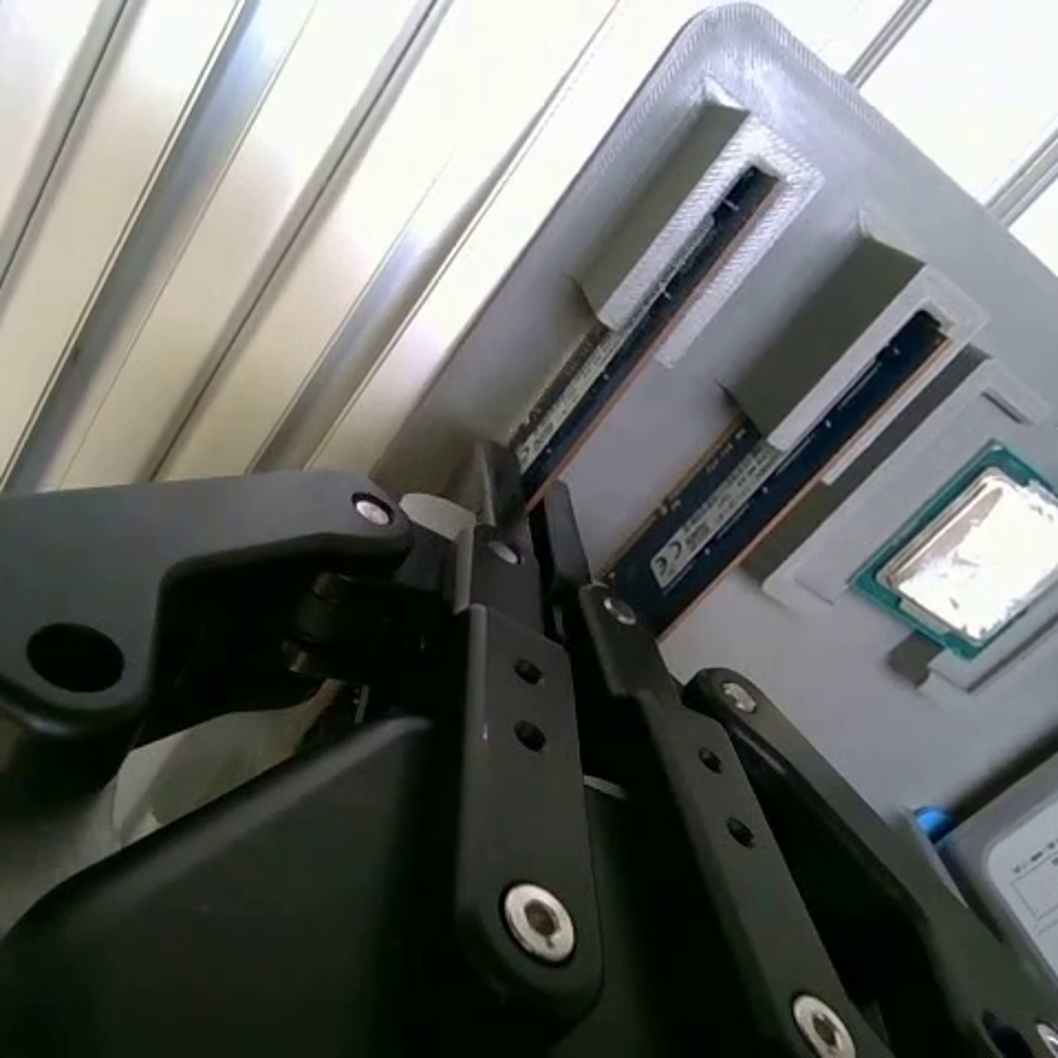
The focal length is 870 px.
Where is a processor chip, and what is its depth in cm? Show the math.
Location: (995, 541)
Edge pixels: (914, 624), (1053, 490)
Size in the image = √((1053 − 914)² + (624 − 490)²) = 193 px
True size ≈ 3.6 cm
Depth = focal length × true size ÷ size in the image = 870 × 3.6 ÷ 193 = 16.2 cm
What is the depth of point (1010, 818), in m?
0.204
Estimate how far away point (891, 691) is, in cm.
19.8
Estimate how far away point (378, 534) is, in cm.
10.8
